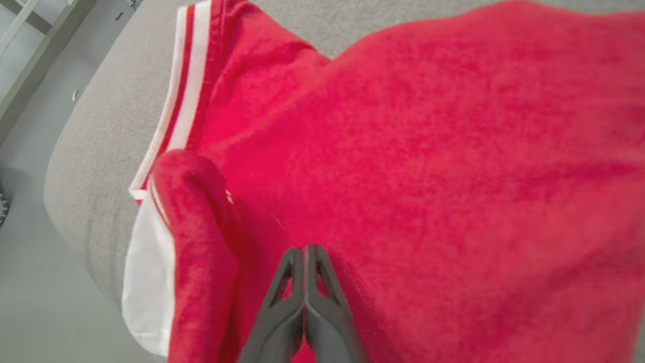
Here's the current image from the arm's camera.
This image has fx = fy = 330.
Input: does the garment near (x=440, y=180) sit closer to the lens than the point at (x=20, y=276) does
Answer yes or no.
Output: Yes
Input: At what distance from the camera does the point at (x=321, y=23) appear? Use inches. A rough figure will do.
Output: 8 inches
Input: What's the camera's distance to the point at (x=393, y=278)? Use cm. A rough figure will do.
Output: 10 centimetres
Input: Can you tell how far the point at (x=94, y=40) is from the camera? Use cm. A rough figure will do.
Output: 171 centimetres
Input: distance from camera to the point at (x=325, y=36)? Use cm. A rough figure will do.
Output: 20 centimetres
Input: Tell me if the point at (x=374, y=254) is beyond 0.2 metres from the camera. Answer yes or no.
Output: No
